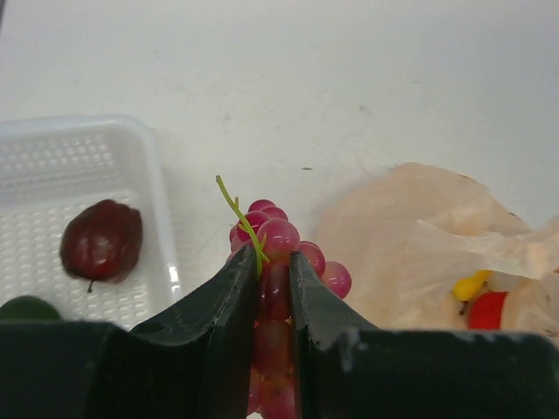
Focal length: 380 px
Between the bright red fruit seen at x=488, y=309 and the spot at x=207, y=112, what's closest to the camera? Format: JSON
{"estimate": "bright red fruit seen at x=488, y=309"}
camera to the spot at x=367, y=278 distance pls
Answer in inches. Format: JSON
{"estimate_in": 12.9}
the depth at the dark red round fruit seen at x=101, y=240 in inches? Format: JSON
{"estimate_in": 13.8}
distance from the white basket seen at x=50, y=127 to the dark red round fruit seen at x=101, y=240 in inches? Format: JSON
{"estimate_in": 4.5}
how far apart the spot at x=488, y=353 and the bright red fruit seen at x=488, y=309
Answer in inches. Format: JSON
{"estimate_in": 17.9}
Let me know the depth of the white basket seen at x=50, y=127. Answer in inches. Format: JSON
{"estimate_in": 13.8}
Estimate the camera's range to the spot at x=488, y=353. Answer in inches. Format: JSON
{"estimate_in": 1.2}
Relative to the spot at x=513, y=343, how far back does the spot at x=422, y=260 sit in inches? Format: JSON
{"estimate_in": 10.2}
